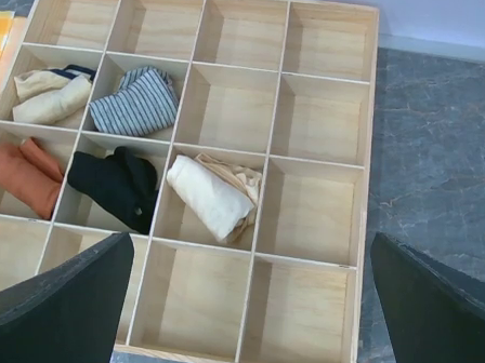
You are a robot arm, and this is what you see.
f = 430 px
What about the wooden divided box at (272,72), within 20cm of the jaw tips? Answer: Nope
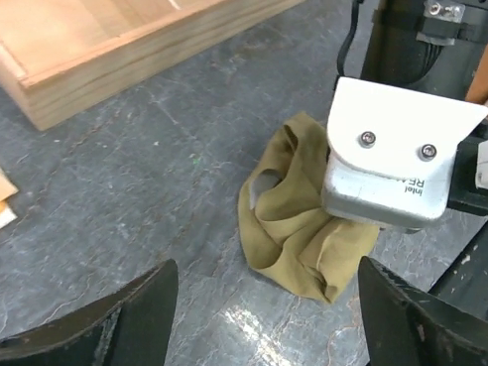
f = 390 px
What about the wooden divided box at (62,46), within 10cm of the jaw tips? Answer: Nope
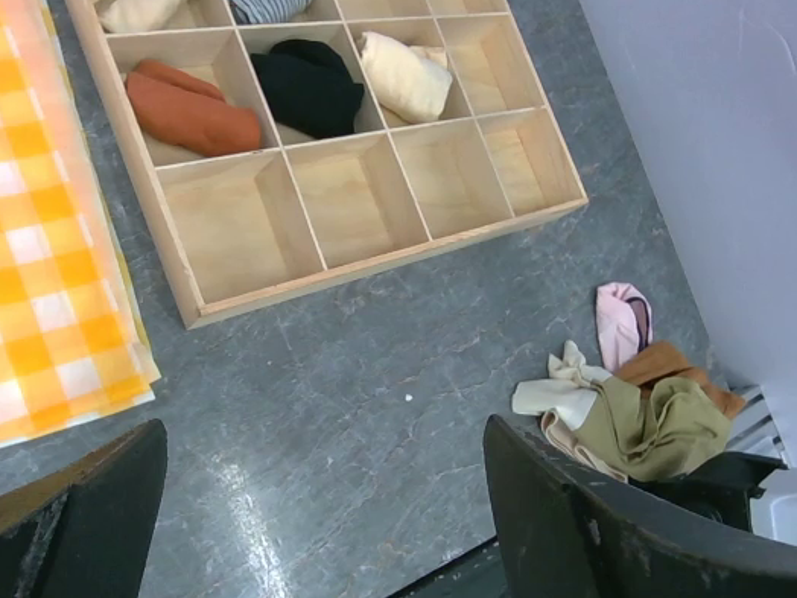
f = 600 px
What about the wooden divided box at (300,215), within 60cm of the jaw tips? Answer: Yep
